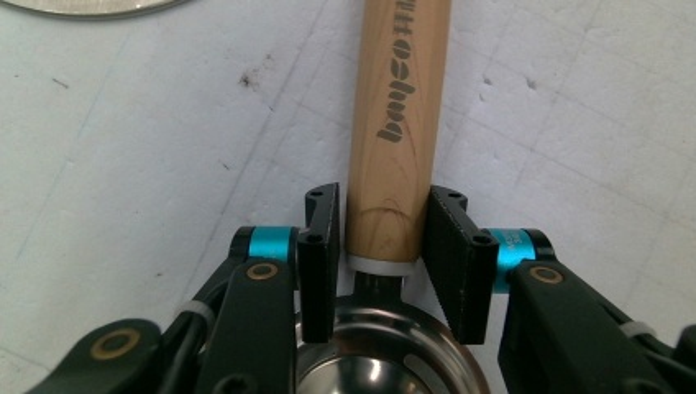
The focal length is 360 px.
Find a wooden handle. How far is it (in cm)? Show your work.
Location: (407, 23)
Edges: (353, 130), (433, 139)
Apparent size = √((433 − 353)² + (139 − 130)²) = 81 px
Actual size ≈ 1.9 cm
Depth = focal length × actual size / apparent size = 360 × 1.9 / 81 = 8.4 cm
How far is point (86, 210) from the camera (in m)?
0.11
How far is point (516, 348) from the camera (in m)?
0.07
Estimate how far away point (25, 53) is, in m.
0.11
